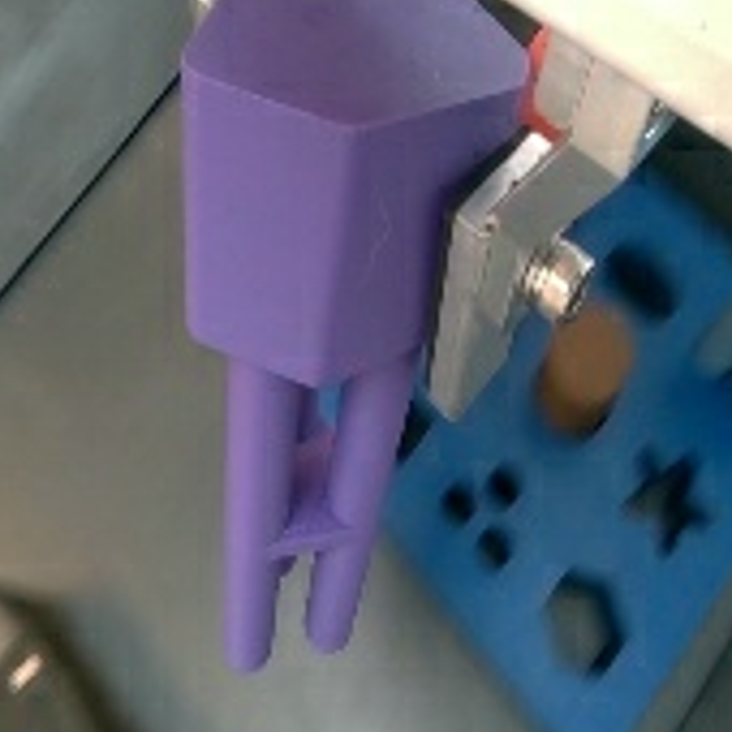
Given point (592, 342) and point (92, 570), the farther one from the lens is point (92, 570).
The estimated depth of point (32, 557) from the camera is 0.451 m.
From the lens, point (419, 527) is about 0.384 m away.
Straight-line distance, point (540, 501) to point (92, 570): 0.295 m.
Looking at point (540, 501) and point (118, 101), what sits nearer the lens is point (540, 501).
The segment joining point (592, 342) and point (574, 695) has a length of 0.139 m.
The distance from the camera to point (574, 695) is 0.355 m.
